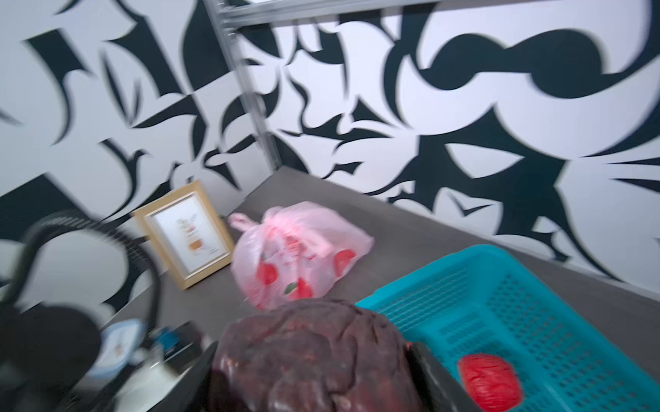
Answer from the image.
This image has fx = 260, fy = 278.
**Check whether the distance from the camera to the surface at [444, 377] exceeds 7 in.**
No

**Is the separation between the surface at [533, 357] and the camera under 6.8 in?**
No

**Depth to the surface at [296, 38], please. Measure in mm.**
Approximately 554 mm

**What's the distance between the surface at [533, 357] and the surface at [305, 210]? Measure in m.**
Approximately 0.401 m

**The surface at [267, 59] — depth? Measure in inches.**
Approximately 25.1 in

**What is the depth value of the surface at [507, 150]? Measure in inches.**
Approximately 17.6 in

